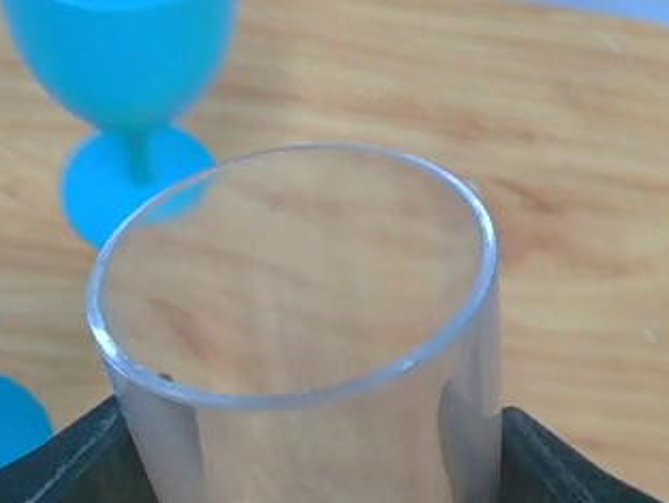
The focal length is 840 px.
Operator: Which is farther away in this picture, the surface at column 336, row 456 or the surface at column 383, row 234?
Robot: the surface at column 383, row 234
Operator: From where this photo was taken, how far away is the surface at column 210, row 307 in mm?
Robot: 143 millimetres
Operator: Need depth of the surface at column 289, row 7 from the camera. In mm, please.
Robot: 468 millimetres
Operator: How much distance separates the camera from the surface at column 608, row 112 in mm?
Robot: 465 millimetres
